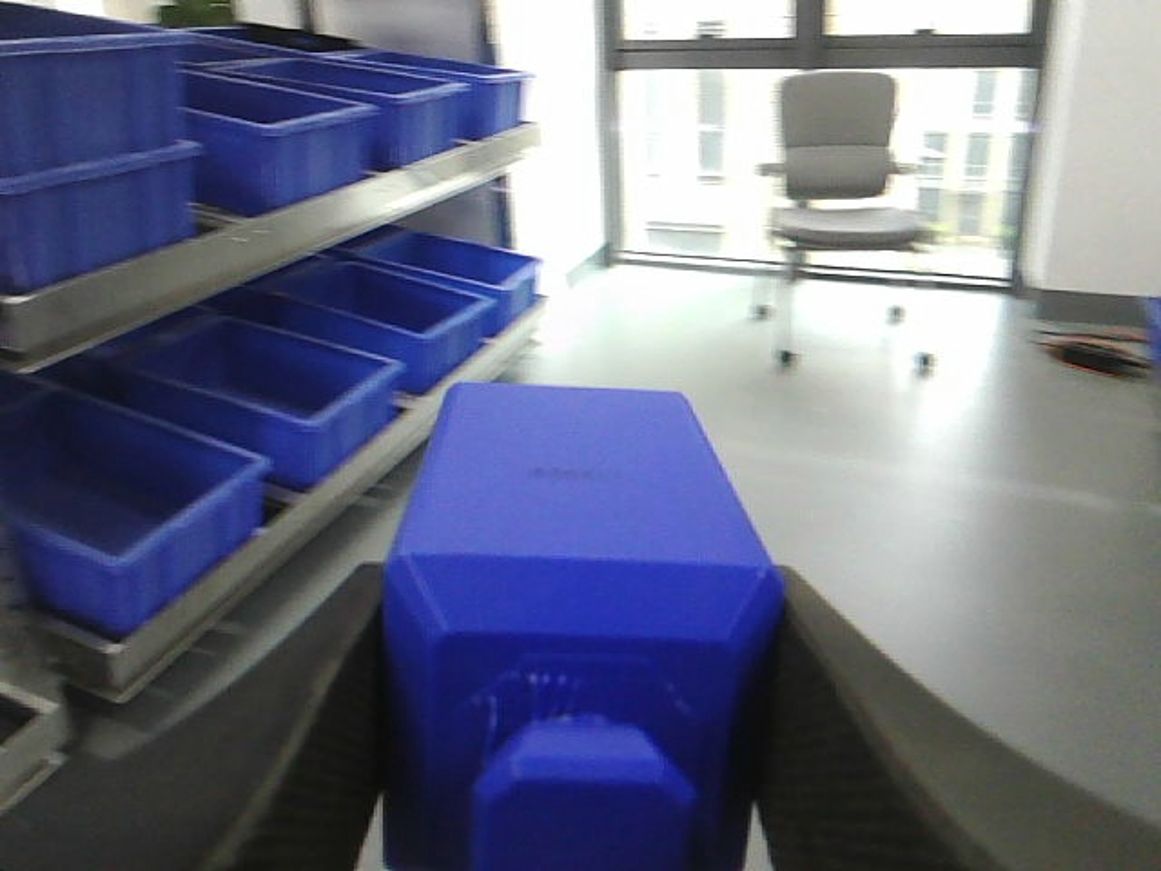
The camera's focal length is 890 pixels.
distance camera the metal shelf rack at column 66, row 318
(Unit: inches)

48.7 inches

